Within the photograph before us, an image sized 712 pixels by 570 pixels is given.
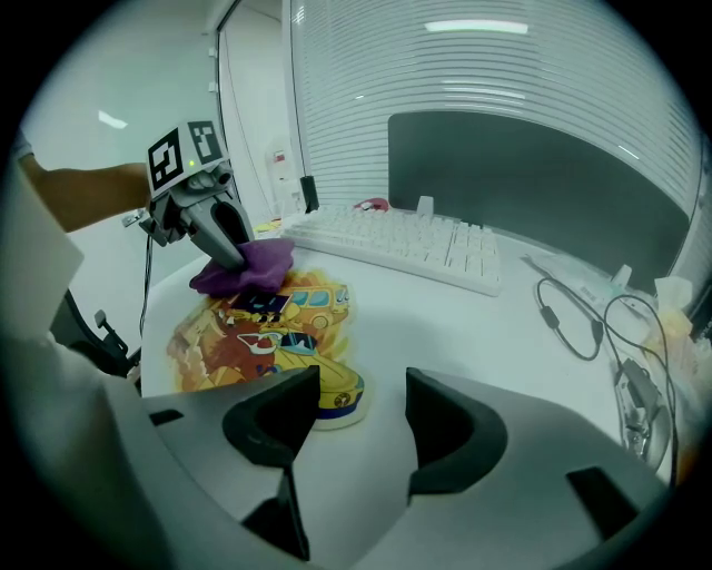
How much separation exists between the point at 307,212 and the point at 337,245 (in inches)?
13.28

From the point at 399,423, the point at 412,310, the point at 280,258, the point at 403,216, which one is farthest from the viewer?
the point at 403,216

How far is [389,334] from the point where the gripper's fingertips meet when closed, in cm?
4.9

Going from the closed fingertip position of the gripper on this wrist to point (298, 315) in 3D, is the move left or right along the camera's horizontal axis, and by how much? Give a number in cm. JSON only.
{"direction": "left", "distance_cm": 5.2}

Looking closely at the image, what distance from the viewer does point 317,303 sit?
17.5cm

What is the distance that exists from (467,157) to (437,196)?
0.111 metres

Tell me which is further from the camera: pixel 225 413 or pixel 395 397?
pixel 395 397

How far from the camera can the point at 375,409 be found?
9.3 cm

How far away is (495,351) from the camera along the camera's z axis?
0.114 meters

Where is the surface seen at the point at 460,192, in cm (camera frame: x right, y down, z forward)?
(23.1, -20.9, 31.6)

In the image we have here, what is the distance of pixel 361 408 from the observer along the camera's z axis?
0.307 ft

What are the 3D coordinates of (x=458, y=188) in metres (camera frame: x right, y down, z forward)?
(0.228, -0.216, 0.314)

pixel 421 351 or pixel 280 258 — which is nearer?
pixel 421 351

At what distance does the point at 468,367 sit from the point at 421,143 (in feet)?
1.417

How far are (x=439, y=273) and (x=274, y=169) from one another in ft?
6.147

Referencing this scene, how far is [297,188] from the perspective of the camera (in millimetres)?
1417

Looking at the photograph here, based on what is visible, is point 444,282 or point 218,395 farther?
point 444,282

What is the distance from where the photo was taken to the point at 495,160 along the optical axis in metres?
0.234

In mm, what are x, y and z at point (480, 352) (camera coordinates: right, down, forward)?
(102, 56, 116)

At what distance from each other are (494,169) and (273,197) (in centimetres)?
184.1

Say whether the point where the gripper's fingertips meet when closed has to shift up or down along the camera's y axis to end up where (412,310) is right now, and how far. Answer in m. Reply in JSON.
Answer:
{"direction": "up", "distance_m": 0.028}

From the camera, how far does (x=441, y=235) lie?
0.727 ft

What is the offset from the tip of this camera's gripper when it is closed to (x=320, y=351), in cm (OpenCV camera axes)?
(-2.2, 0.1, 2.3)

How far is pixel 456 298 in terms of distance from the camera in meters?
0.168

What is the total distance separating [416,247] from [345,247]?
0.098 m

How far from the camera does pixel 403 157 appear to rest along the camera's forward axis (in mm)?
342

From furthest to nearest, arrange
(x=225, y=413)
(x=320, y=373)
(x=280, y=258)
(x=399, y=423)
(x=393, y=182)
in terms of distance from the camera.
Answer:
1. (x=393, y=182)
2. (x=280, y=258)
3. (x=320, y=373)
4. (x=399, y=423)
5. (x=225, y=413)
